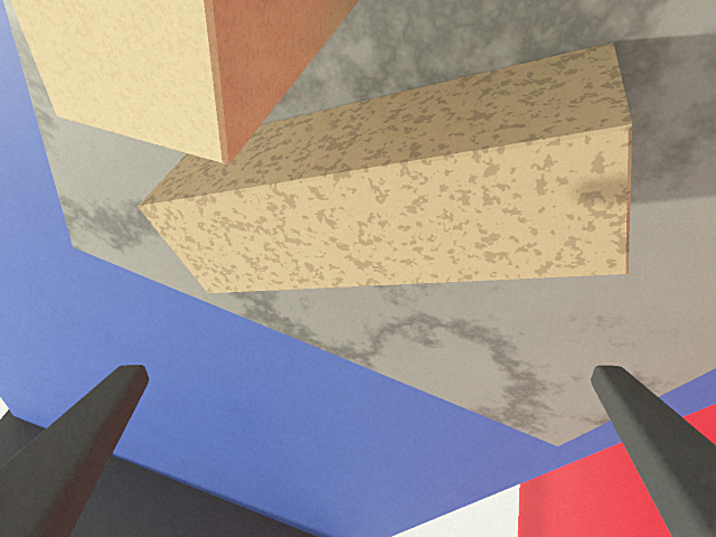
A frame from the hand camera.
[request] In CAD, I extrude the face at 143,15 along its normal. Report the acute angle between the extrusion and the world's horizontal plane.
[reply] About 90 degrees
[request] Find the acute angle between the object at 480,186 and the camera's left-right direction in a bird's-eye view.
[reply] About 21 degrees
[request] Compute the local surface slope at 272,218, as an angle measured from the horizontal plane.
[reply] About 0 degrees
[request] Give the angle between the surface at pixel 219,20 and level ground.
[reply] About 89 degrees
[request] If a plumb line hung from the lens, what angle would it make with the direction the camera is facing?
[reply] About 49 degrees
